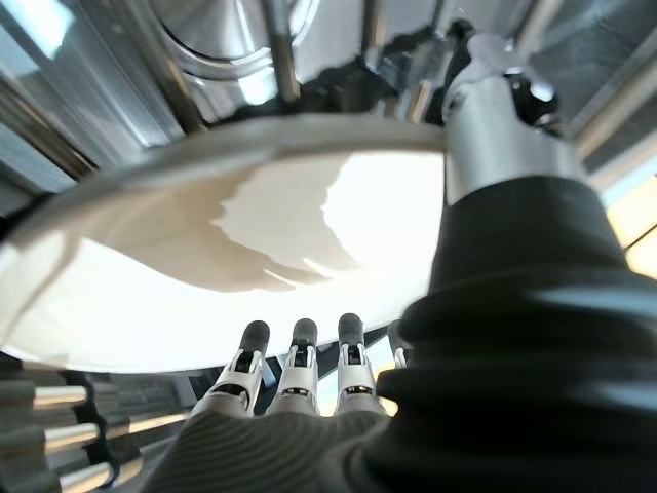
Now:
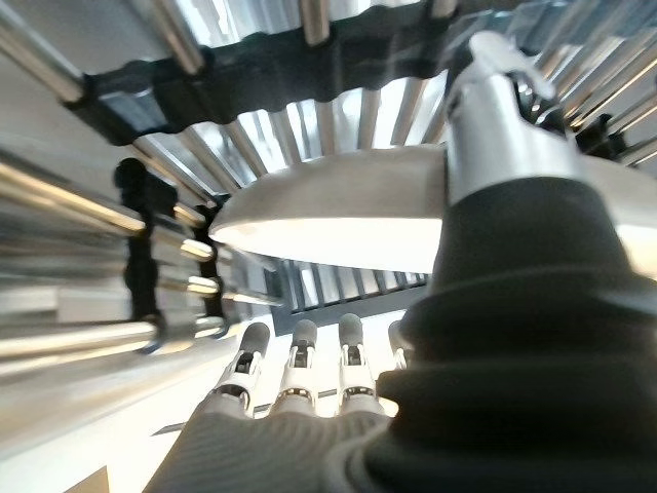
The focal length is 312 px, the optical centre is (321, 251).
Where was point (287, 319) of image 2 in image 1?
hidden
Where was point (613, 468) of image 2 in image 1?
on the gripper
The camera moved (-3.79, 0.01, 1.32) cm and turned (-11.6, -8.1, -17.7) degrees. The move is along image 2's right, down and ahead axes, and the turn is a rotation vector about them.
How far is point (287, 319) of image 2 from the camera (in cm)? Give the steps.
In image 1: hidden, so can't triangulate
Depth ≈ 27.7 cm
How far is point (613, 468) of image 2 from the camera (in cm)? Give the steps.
In image 1: it moves with the camera, so can't triangulate
Depth ≈ 3.7 cm
